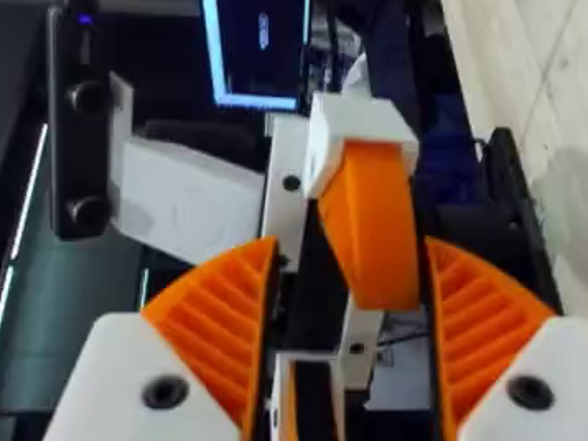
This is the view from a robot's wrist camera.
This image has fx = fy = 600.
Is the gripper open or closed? It's open.
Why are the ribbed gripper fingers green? They're orange, not green.
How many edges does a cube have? A cube has 12 edges.
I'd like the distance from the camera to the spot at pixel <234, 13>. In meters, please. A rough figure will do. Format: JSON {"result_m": 1.8}
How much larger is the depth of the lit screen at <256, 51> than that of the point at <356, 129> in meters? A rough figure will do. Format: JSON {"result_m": 1.7}
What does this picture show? A robot gripper's two ribbed fingers are on either side of a blocky two-colored object, with machinery, a glowing blue-edged rectangle and a pale surface behind.
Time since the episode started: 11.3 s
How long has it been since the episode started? 11.3 s
